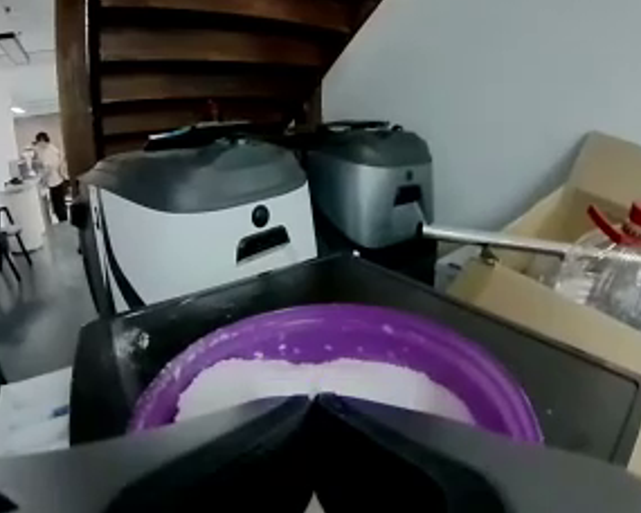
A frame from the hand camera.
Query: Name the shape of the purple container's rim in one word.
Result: Round
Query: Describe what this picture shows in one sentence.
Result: A gripper is over a purple basin of white material in a black tray, with two bulky grey-topped machines beneath a wooden staircase and an open cardboard box to the right.
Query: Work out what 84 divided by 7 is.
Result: It is 12
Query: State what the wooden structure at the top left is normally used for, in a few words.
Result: Walking between floors
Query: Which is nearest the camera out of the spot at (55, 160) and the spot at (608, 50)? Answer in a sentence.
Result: It's the spot at (608, 50).
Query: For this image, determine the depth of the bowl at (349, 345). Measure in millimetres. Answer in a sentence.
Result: That's 195 millimeters.
